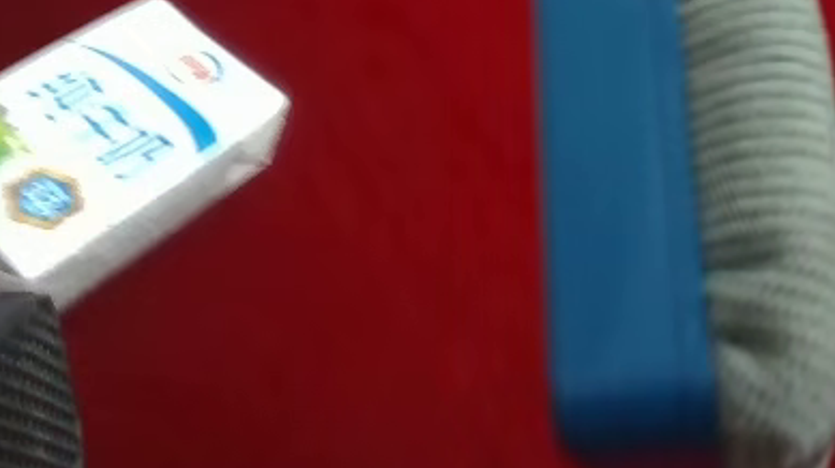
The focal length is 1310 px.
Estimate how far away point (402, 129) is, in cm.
52.2
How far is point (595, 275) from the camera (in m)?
0.12
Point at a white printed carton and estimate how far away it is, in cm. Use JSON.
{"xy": [50, 174], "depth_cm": 40.6}
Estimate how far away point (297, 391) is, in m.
0.44
